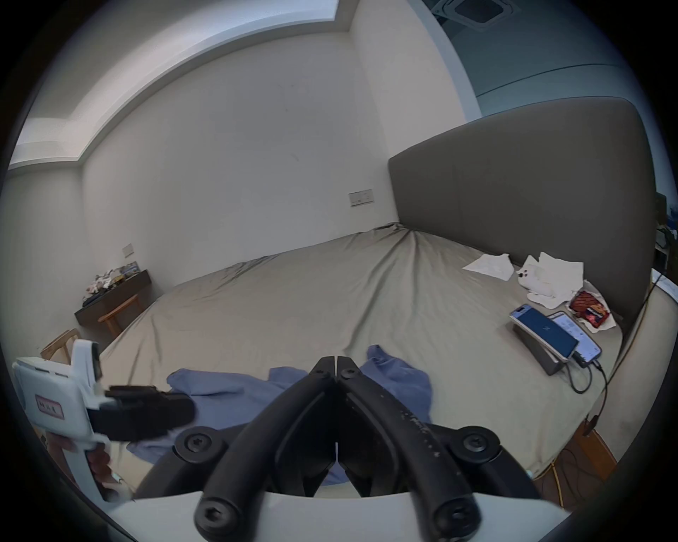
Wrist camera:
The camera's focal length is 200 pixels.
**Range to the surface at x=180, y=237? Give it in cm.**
Somewhere near 127.0 cm.

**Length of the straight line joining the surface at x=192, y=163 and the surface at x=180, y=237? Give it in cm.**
58.9 cm

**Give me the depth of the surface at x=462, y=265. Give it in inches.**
I'd estimate 24.0 in.

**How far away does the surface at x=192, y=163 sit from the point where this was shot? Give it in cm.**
I'd estimate 110.9 cm.

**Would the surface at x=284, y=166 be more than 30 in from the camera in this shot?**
yes

